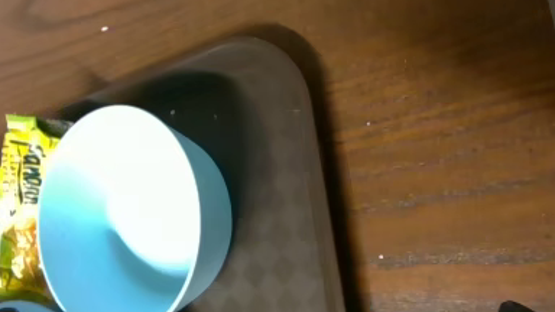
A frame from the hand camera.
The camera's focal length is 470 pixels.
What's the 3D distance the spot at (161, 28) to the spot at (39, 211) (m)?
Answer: Roughly 0.135 m.
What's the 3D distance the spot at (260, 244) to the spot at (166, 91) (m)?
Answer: Roughly 0.112 m.
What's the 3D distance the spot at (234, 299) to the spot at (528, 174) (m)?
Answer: Roughly 0.153 m.
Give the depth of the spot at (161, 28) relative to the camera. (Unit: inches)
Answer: It's 11.8 in away.
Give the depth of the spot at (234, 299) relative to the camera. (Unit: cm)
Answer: I'd estimate 25.0 cm.
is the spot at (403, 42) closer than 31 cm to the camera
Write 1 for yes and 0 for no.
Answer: 1
